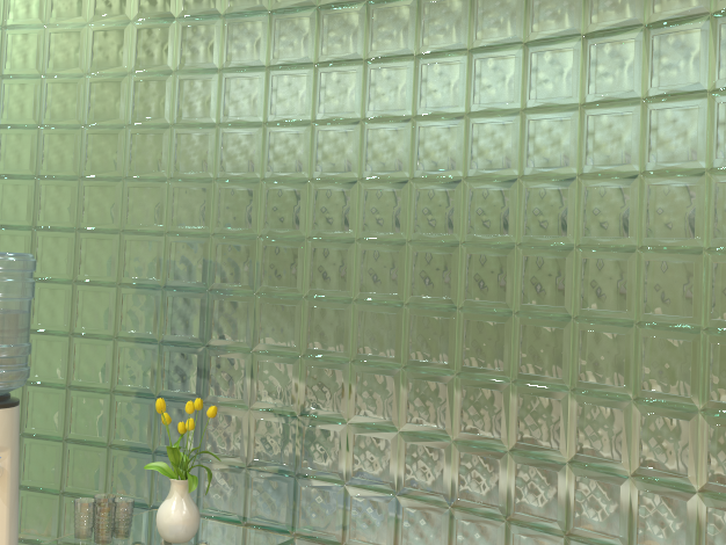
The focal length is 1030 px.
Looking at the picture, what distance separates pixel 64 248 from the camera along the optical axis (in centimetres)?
390

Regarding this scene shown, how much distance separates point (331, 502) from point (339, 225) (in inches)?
36.0

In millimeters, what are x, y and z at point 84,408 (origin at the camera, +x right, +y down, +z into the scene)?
(-1053, 514, 3869)

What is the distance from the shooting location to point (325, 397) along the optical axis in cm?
346

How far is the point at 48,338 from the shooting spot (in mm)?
3915

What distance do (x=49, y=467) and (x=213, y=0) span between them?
1.87 meters

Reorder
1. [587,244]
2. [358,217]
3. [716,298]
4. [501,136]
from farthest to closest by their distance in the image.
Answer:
[358,217], [501,136], [587,244], [716,298]

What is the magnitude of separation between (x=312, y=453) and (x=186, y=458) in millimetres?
435

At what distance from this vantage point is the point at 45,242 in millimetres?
3928

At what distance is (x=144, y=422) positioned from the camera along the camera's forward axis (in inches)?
149

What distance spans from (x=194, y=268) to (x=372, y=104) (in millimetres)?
899

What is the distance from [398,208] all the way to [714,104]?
1.07 metres

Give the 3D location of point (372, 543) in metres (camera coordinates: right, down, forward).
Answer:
(0.03, 0.86, 3.35)

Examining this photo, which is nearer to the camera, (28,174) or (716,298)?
(716,298)

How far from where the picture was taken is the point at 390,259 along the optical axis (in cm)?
333

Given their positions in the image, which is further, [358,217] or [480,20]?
[358,217]

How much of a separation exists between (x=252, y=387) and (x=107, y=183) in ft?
3.18

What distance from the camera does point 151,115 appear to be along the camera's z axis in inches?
149

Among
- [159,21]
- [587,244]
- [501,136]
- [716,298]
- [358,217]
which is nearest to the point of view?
[716,298]

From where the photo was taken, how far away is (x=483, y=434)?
313 centimetres

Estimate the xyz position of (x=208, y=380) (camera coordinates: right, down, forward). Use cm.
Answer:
(-55, 39, 367)

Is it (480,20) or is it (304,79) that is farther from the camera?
(304,79)

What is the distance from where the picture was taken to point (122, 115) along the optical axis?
3.82 metres
